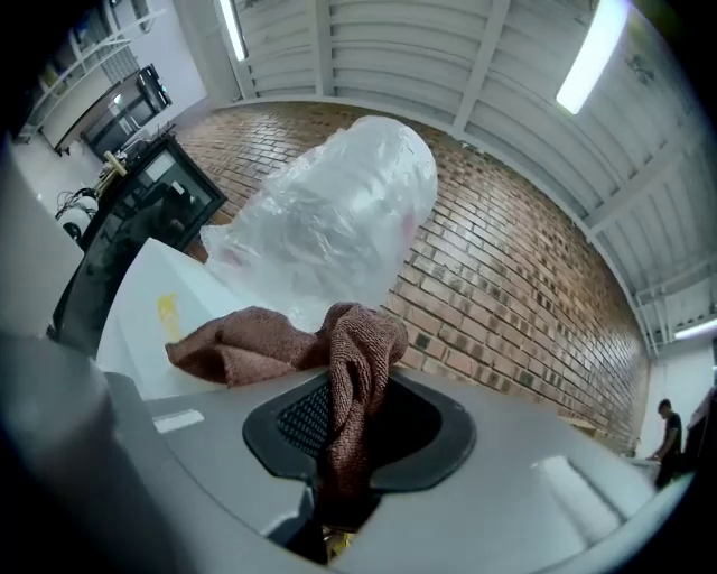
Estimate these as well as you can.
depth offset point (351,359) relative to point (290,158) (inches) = -28
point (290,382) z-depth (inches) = 3
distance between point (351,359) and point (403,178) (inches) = 10
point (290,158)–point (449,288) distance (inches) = 41
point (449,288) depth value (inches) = 22
